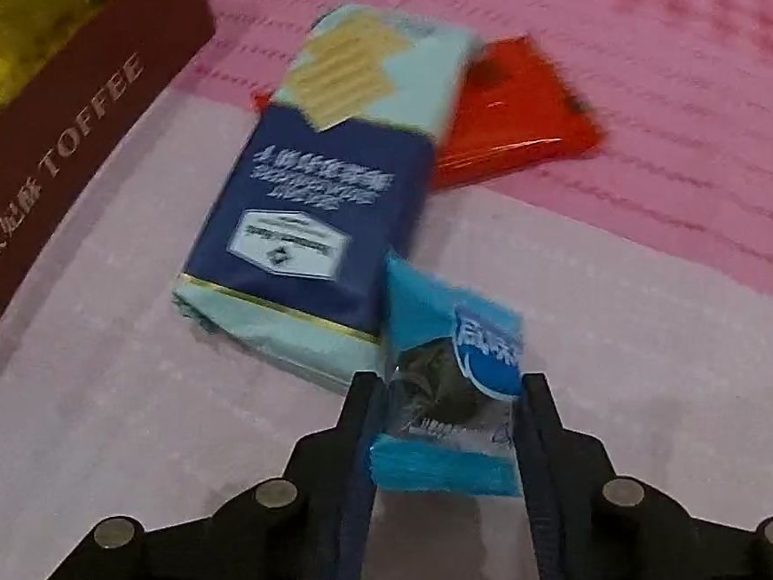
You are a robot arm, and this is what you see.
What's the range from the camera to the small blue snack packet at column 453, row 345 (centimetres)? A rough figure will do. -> 11 cm
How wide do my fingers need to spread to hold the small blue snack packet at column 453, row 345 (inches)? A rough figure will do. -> 1 in
